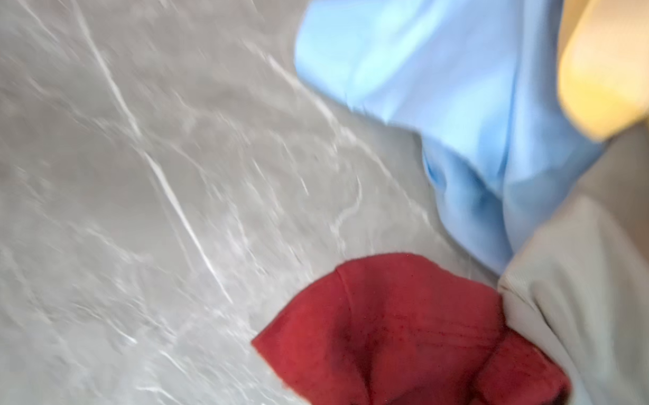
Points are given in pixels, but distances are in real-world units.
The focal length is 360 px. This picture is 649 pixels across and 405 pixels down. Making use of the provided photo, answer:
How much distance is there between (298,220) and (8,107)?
10.87 inches

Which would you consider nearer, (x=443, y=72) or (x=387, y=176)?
(x=443, y=72)

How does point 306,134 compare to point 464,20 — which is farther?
point 306,134

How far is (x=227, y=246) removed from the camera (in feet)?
0.849

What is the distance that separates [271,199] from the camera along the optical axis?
0.262m

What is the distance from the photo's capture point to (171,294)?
0.257 m

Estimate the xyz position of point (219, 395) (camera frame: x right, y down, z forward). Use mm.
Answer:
(-65, 115, 229)

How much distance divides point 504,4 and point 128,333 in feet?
1.008

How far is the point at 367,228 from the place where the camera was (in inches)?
9.43

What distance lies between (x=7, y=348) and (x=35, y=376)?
0.031 m

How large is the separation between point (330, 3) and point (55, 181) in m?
0.248

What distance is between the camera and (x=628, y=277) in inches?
4.73

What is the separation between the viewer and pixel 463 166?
203 millimetres

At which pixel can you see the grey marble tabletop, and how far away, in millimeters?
(66,244), 288 millimeters

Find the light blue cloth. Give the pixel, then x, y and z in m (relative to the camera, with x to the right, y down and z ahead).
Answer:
(451,79), at (0.072, -0.064, 0.195)

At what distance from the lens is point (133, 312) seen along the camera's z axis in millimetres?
259

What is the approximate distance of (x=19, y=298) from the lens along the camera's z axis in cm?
28.3

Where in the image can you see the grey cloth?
[643, 382]

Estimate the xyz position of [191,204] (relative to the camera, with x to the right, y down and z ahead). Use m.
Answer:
(-0.095, 0.002, 0.275)

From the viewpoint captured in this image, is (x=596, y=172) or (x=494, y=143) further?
(x=494, y=143)
